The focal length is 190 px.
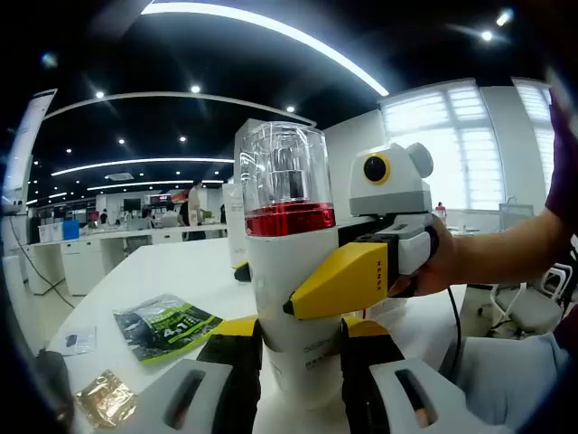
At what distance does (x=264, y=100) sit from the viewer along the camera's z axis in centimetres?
244.0

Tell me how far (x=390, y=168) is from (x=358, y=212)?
0.054 metres

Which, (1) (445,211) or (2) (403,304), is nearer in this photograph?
(2) (403,304)

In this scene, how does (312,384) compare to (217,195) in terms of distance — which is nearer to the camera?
(312,384)

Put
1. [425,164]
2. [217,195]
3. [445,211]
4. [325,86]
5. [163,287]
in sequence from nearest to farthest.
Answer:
1. [425,164]
2. [163,287]
3. [445,211]
4. [325,86]
5. [217,195]

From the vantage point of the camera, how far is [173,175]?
177.35 inches

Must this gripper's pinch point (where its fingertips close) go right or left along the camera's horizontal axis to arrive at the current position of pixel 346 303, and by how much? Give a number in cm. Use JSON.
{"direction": "right", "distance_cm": 2.2}

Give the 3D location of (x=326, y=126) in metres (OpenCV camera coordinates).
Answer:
(0.568, -1.957, 3.283)

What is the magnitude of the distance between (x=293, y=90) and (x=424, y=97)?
1.924 metres

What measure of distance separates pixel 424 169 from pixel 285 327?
0.180 metres

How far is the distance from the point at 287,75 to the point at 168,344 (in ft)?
9.019

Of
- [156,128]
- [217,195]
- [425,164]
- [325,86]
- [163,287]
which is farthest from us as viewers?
[217,195]

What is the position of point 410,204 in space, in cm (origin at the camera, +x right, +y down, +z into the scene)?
(9.5, -1.9, 13.9)

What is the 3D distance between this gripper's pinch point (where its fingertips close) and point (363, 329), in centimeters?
5.3

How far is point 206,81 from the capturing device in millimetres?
1760

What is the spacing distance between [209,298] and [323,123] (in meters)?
3.654

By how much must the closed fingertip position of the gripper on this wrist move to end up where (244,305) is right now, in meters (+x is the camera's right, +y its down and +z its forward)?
(-0.072, 0.058, 0.123)

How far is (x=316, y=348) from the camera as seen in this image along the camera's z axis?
80 mm

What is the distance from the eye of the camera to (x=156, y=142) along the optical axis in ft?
9.609

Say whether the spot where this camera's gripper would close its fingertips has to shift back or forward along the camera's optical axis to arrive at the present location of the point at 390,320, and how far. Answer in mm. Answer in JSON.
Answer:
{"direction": "forward", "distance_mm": 61}

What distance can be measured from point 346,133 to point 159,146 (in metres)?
3.878

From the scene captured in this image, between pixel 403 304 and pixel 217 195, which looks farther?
pixel 217 195

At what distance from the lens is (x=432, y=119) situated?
5.776 feet

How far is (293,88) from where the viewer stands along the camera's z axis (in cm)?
218.5

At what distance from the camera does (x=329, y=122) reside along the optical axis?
316.3cm

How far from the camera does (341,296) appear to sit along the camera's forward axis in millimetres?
69

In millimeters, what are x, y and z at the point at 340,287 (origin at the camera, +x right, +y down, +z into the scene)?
(17, 23, 69)
